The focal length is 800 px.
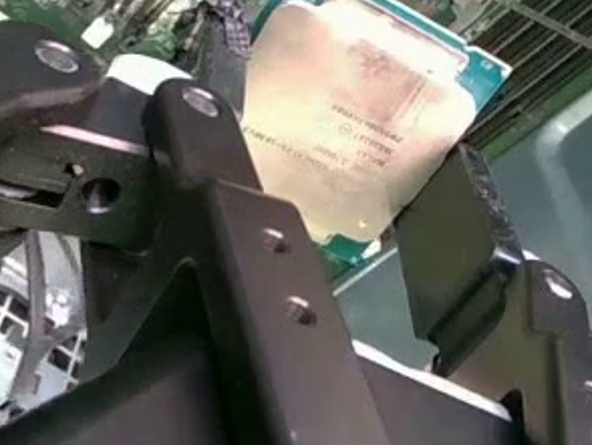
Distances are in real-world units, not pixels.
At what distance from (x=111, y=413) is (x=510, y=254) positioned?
0.083 metres

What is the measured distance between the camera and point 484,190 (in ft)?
0.484

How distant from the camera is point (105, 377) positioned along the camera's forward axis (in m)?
0.074

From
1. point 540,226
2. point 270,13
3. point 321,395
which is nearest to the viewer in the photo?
point 321,395

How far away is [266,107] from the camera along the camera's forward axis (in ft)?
0.480

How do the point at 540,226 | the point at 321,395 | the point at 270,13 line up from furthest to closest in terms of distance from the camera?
the point at 540,226 > the point at 270,13 > the point at 321,395

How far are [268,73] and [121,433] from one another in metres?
0.088

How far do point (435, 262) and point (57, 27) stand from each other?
0.196 meters

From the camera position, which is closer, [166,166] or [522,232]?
[166,166]

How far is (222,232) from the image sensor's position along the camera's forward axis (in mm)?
87

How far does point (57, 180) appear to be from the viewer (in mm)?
104

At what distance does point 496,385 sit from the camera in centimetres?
11.0

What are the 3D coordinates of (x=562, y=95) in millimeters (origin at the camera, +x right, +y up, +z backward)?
(101, 48, -302)

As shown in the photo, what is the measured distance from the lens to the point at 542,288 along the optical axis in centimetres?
12.3

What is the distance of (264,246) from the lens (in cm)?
8.8

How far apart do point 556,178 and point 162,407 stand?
0.808 ft

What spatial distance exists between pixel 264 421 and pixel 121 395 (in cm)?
1.3

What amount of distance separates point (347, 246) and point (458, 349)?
0.043m

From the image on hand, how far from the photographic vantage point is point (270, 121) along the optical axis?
0.486ft

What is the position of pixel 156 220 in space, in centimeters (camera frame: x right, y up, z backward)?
(-1.9, 0.0, -11.1)

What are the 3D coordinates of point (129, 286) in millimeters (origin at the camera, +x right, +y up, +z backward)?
(-21, -8, -103)

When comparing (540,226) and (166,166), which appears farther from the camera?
(540,226)
